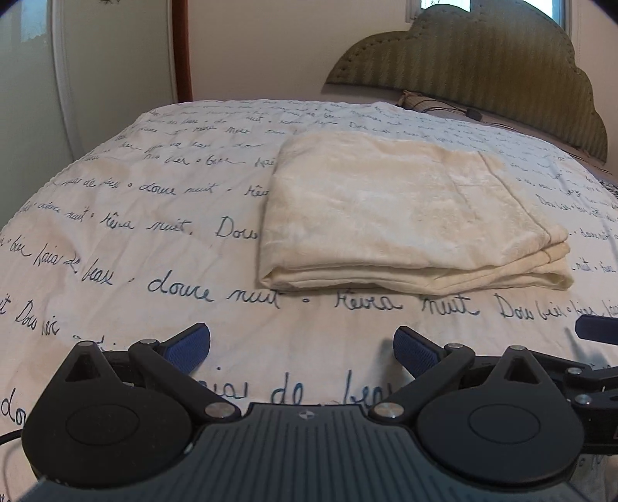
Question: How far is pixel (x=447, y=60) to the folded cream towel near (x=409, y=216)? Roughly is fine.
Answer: Approximately 140cm.

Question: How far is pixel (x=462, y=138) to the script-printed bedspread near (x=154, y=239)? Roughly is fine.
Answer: Approximately 57cm.

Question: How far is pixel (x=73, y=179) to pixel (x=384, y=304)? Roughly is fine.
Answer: Approximately 40cm.

